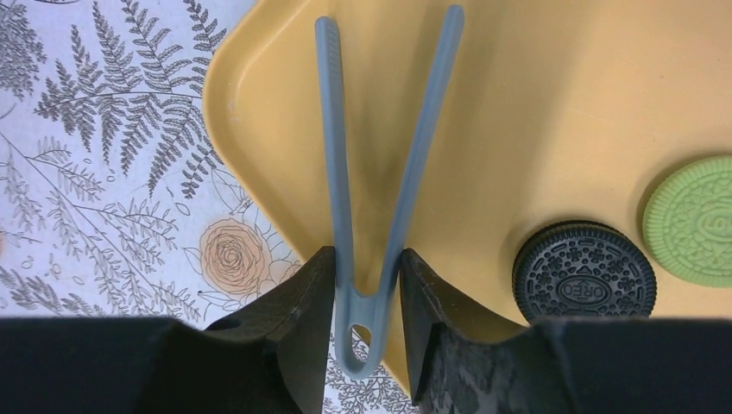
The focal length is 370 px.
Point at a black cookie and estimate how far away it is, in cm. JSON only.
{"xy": [583, 271], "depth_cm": 13.2}
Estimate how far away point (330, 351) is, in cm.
17.7
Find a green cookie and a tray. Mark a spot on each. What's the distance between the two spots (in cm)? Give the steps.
Green cookie: pixel (687, 215), depth ≈ 12.4 cm
Tray: pixel (588, 99), depth ≈ 13.0 cm
Offset across the image ≈ 5.0 cm
Depth offset = 13.0 - 12.4 = 0.6 cm
Total distance = √(offset across the image² + depth offset²) = √(5.0² + 0.6²) = 5.0 cm
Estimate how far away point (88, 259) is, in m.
0.209
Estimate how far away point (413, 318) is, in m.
0.103
